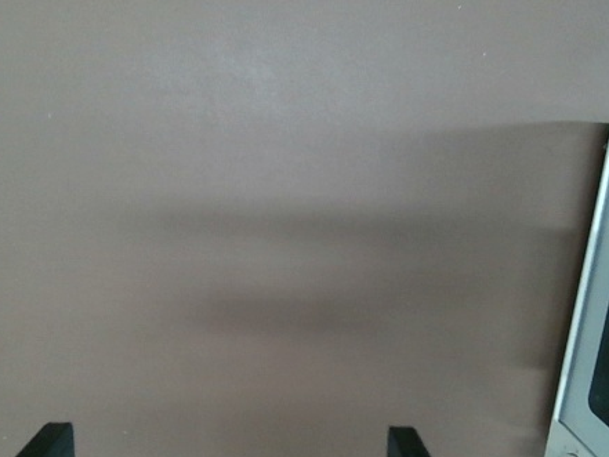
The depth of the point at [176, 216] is 0.523 m.
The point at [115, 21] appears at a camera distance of 0.492 m.
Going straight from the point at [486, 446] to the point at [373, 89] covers 0.398 m.
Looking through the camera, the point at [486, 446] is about 0.579 m away.
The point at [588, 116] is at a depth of 0.528 m.
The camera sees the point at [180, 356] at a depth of 0.547 m.
